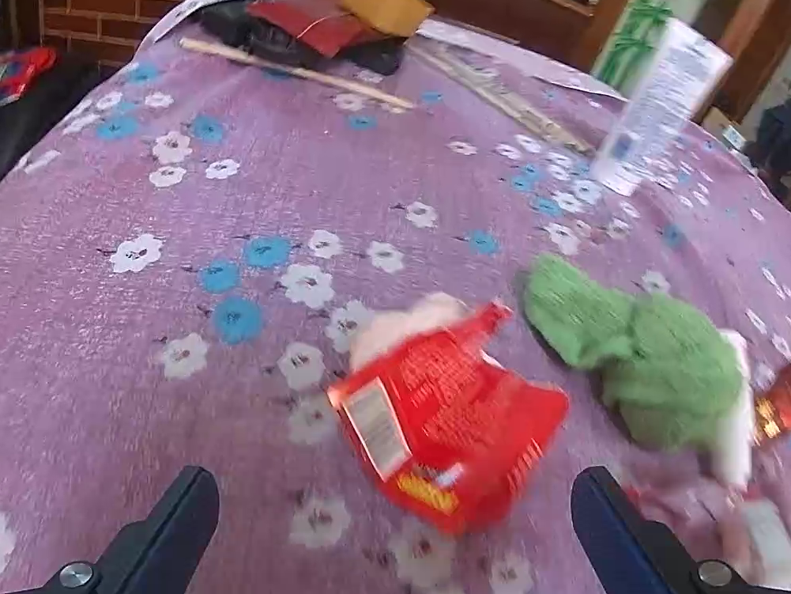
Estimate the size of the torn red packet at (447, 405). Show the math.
Physical span ~ 6.8 cm
Endpoints: (406, 341), (511, 504)
Apparent span = sqrt((511 - 406)**2 + (504 - 341)**2) = 194 px
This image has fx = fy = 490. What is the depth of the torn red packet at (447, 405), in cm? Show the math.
Depth = focal length * physical span / apparent span = 490 * 6.8 / 194 = 17.2 cm
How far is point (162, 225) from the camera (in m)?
0.20
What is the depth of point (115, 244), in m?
0.19
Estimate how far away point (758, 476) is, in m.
0.22
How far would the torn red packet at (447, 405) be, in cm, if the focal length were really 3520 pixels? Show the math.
Depth = focal length * physical span / apparent span = 3520 * 6.8 / 194 = 123.4 cm
